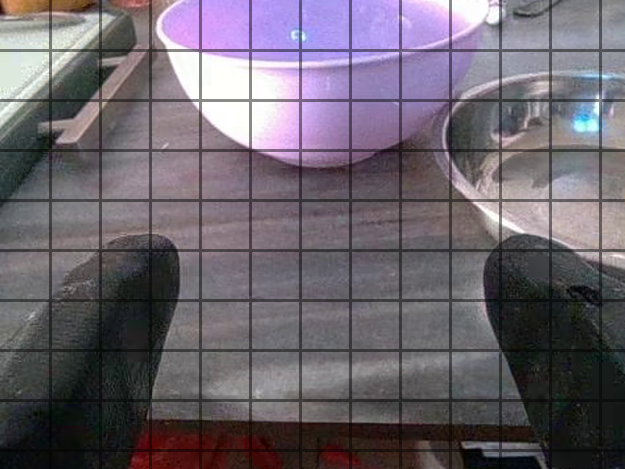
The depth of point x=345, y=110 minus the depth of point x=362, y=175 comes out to -4.3 centimeters.
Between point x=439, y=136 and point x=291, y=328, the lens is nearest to point x=291, y=328.
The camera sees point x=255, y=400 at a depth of 15.1 centimeters.
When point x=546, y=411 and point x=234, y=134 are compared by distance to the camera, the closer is point x=546, y=411.
